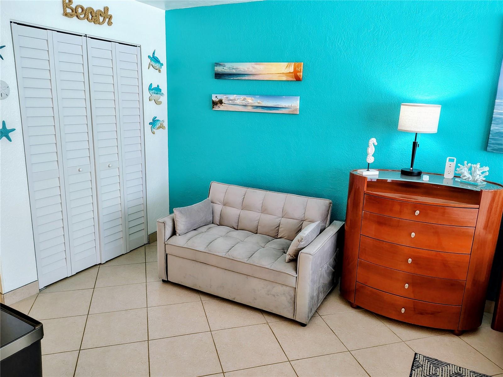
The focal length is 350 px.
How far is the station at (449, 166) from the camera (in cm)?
256.3
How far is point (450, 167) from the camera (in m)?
2.541
